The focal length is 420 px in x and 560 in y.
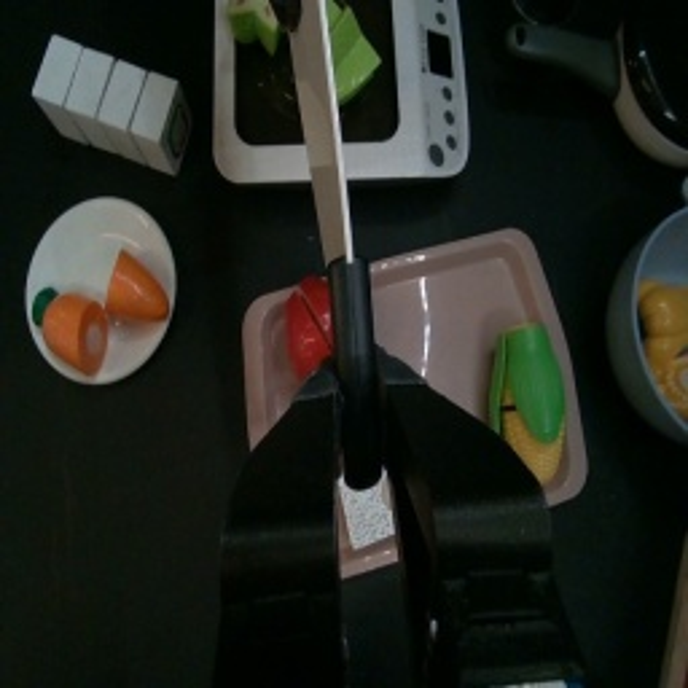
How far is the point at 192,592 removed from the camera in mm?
275

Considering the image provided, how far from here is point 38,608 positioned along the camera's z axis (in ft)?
0.881

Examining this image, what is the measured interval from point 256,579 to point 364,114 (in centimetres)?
29.7

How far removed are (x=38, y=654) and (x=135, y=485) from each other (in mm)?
94

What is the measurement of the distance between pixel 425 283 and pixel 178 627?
0.243m

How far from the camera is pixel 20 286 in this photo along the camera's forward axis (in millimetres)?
298

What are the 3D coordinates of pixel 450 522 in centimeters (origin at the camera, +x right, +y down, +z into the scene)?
(1.8, 2.4, 7.4)

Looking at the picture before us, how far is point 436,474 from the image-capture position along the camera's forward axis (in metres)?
0.084

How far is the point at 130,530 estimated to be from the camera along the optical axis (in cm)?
27.9

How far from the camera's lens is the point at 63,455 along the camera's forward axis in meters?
0.283

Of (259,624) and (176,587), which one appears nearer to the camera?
(259,624)

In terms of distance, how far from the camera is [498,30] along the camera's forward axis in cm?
34.9

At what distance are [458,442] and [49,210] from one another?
337mm

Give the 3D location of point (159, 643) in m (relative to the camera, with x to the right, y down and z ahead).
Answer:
(-0.120, 0.146, 0.270)

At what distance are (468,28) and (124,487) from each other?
1.225 ft

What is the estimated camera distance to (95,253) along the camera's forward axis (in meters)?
0.302

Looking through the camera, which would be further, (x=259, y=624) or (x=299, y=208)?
(x=299, y=208)

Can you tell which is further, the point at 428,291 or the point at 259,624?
the point at 428,291

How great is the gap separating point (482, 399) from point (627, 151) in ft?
0.665

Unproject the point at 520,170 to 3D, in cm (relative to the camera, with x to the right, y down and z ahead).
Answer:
(13.7, -10.1, 33.0)

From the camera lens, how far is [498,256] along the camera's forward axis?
12.47 inches
